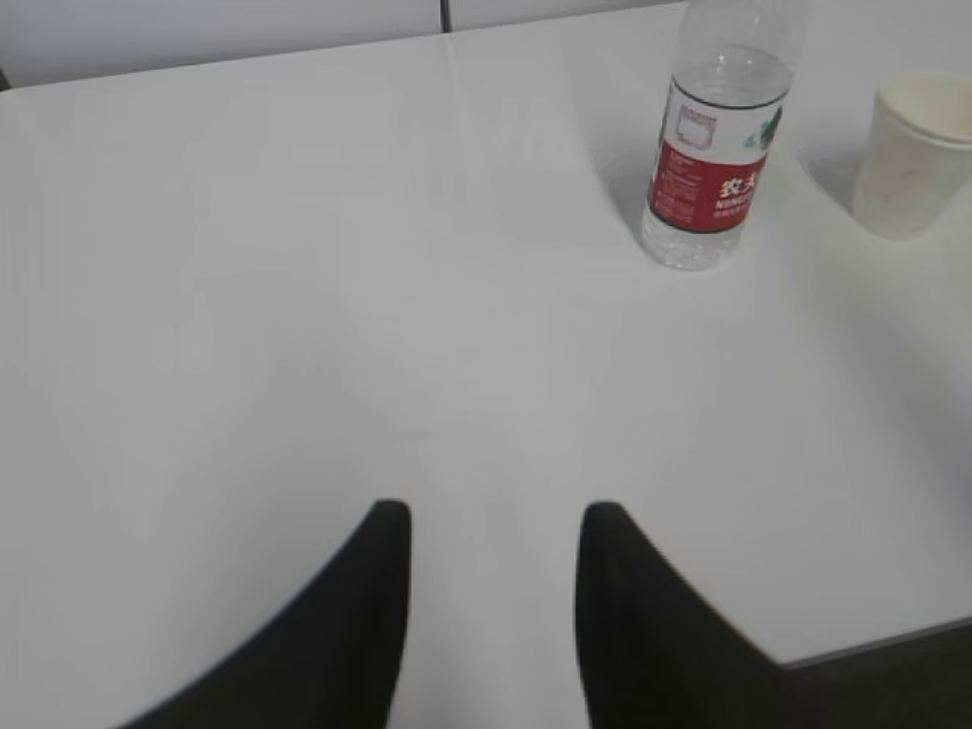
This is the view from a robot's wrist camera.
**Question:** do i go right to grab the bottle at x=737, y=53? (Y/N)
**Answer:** Y

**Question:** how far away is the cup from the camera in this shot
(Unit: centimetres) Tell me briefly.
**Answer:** About 44.6 cm.

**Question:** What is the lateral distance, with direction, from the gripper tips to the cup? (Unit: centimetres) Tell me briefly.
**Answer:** For the cup: 24.8 cm right.

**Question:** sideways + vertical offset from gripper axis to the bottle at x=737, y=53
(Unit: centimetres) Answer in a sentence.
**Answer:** Go 11.9 cm right and 7.7 cm up.

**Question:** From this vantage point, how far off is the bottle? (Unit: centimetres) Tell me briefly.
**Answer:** About 37.4 cm from the camera.

